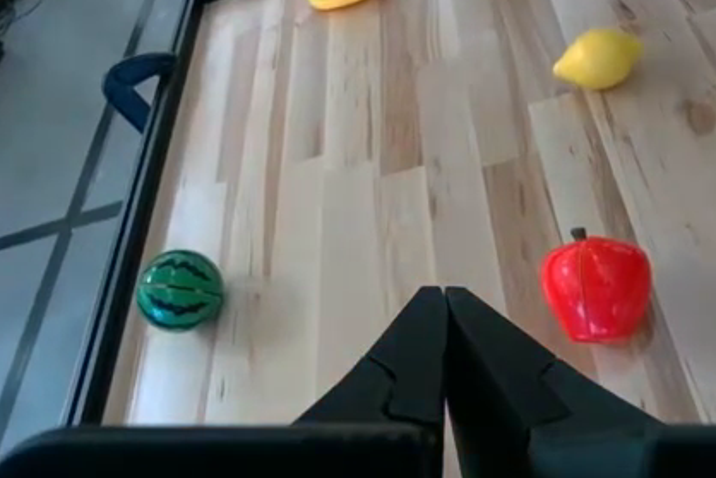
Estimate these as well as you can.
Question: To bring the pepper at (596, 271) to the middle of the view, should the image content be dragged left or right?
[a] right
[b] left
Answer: [b] left

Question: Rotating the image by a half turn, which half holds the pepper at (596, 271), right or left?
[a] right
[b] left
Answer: [b] left

